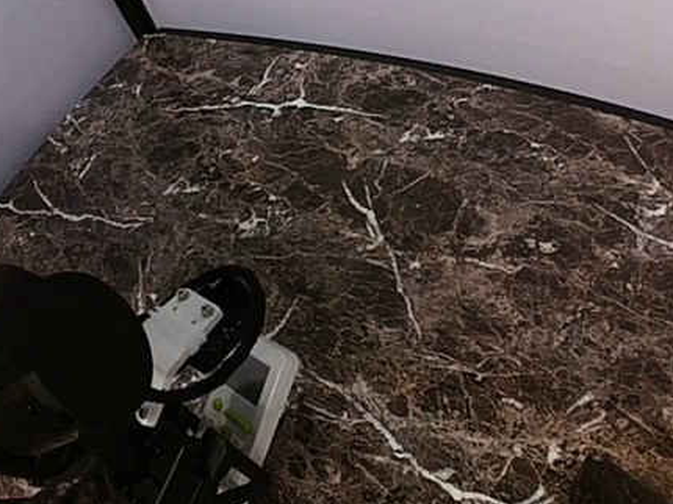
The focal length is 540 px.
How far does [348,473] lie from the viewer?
0.35 meters

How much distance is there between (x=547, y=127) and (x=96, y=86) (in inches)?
24.31

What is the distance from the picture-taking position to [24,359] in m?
0.14

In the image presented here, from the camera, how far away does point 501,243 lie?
0.42 meters

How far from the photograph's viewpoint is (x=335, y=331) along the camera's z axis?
0.42 meters

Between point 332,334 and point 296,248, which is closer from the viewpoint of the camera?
point 332,334

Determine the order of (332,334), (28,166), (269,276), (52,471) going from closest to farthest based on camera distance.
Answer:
(52,471)
(332,334)
(269,276)
(28,166)

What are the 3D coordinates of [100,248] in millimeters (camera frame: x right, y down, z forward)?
(-247, -2, 527)

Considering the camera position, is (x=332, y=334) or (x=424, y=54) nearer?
(x=332, y=334)

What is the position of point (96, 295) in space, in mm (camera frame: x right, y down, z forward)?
(-86, 16, 180)

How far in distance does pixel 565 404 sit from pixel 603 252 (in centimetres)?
13.0

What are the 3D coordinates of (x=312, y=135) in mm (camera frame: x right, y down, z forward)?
(-25, -119, 539)

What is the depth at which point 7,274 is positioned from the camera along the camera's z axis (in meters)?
0.15

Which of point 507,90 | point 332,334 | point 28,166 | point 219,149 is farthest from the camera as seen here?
point 28,166

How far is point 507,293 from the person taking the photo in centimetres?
39.9

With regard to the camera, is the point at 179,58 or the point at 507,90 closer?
the point at 507,90

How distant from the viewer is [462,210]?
44.9 centimetres

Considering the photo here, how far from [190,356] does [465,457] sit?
199mm

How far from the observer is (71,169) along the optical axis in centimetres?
61.6

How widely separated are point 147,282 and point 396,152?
0.27m

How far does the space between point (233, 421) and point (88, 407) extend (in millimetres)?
186

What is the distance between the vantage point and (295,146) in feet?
1.76

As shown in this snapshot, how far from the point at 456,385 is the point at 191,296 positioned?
0.20 m
